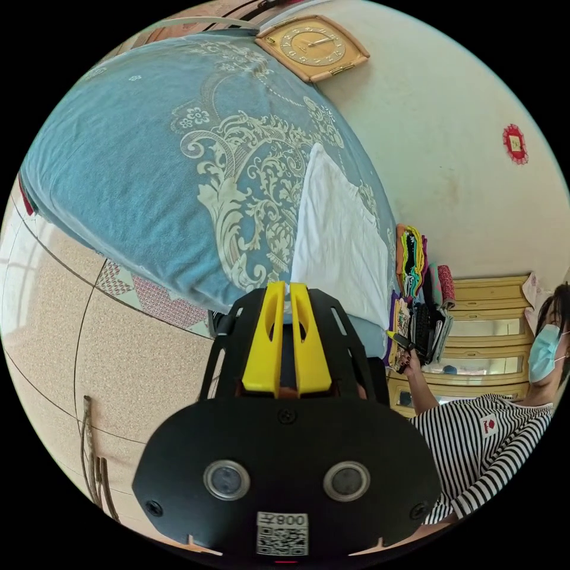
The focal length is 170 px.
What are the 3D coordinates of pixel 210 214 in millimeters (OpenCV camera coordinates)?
(-103, -103, 200)

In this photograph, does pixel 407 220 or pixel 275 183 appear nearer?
pixel 275 183

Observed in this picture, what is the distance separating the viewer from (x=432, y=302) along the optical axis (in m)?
1.253

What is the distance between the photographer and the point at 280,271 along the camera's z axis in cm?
28.4

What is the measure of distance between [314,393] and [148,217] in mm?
235

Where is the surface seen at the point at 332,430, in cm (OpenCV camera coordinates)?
(1.5, 4.6, 4.2)

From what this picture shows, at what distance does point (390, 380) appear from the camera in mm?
1650

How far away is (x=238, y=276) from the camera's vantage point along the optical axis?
234mm

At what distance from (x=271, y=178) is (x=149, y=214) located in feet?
0.754

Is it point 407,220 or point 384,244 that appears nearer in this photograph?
point 384,244

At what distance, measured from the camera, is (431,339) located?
1.024 meters

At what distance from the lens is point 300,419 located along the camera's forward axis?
4.6 centimetres

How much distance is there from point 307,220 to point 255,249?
0.148m

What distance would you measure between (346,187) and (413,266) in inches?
34.99

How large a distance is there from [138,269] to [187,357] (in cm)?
71.5

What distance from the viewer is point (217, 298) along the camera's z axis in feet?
0.848

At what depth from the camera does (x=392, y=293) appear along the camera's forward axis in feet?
3.069

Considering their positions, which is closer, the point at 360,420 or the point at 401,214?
the point at 360,420

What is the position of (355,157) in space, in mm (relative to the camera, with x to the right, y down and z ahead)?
(362, -691, 660)

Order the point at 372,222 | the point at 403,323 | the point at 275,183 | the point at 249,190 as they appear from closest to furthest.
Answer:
the point at 249,190 → the point at 275,183 → the point at 372,222 → the point at 403,323

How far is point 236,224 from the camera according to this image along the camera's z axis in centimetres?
22.9

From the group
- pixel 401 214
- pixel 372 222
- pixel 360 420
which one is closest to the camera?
pixel 360 420
